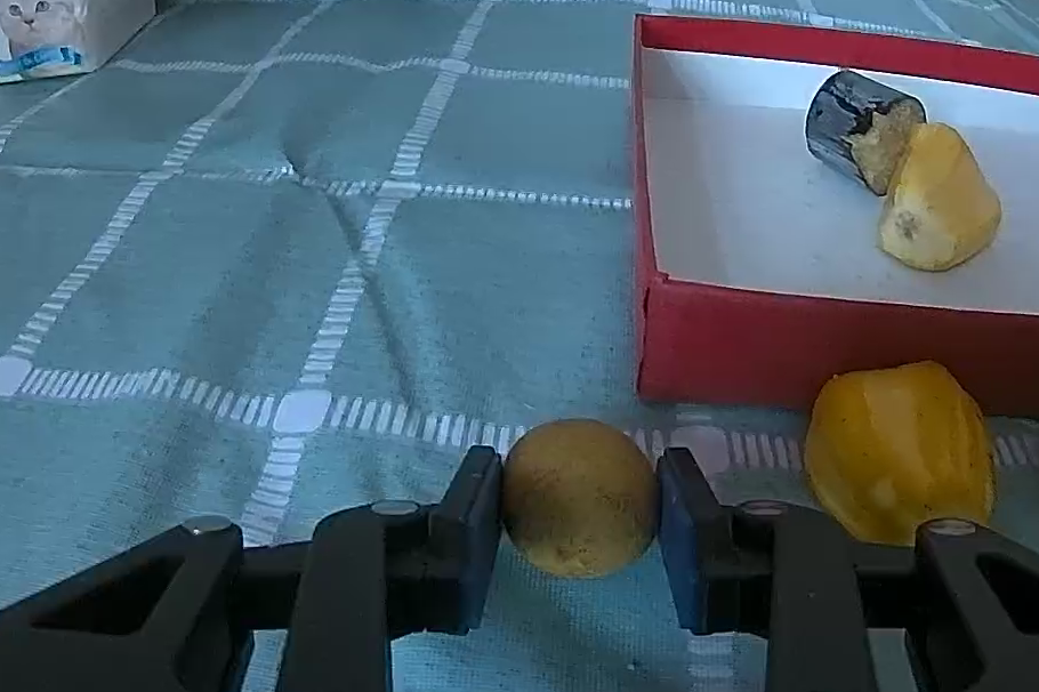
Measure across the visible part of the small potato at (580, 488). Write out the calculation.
Real size ≈ 2.6 cm
Endpoints: (580, 419), (580, 576)
Size in pixels = 576 - 419 = 157 px
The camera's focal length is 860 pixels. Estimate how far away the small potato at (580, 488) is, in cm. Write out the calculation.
Depth = focal length · real size / size in pixels = 860 · 2.6 / 157 = 14.2 cm
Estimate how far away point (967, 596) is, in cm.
7.7
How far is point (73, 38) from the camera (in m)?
0.338
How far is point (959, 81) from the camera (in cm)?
33.6
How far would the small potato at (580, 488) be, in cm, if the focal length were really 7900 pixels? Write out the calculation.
Depth = focal length · real size / size in pixels = 7900 · 2.6 / 157 = 130.8 cm
